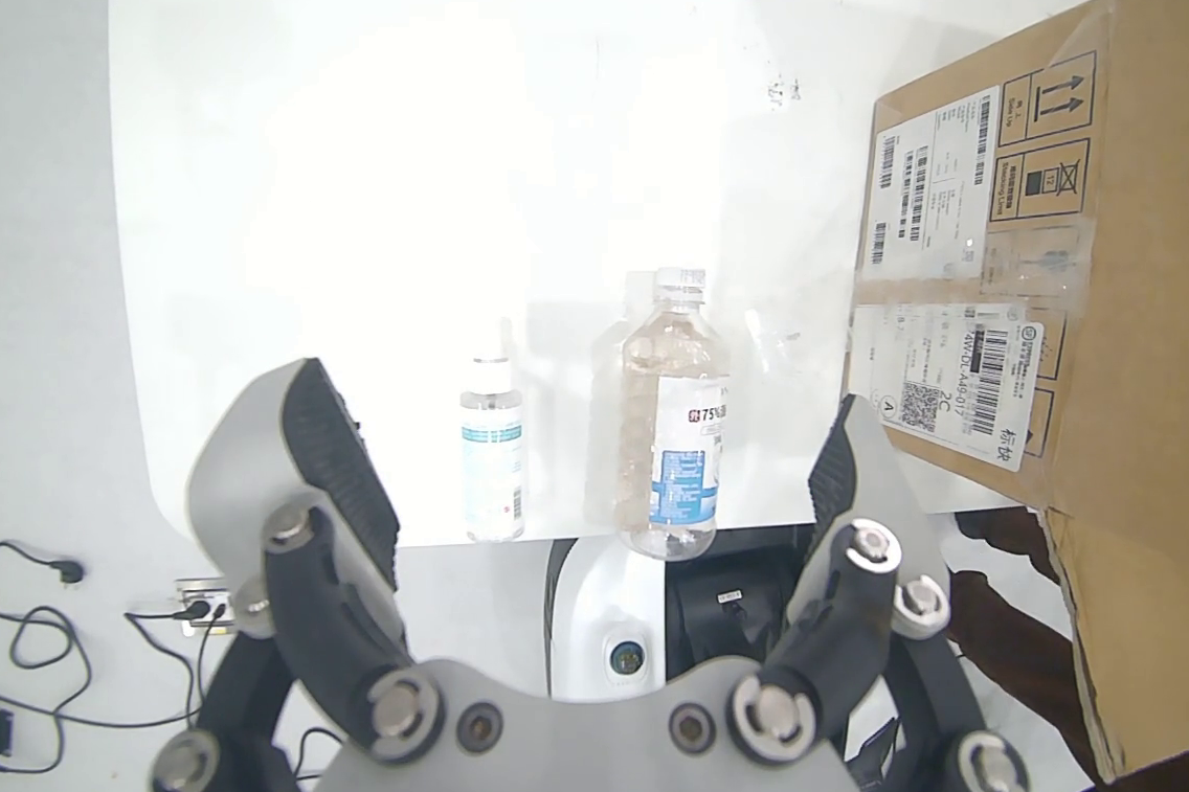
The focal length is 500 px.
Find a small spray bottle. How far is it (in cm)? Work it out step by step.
Location: (491, 445)
Edge pixels: (489, 334), (495, 540)
Apparent size = √((495 − 489)² + (540 − 334)²) = 206 px
Real size ≈ 13.1 cm
Depth = focal length × real size / apparent size = 500 × 13.1 / 206 = 31.8 cm
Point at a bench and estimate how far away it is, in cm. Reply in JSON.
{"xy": [463, 80], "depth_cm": 29.5}
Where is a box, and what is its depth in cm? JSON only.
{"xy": [978, 278], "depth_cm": 26.3}
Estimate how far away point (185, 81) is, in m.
0.269
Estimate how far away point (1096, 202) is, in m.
0.201
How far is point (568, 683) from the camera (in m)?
0.709
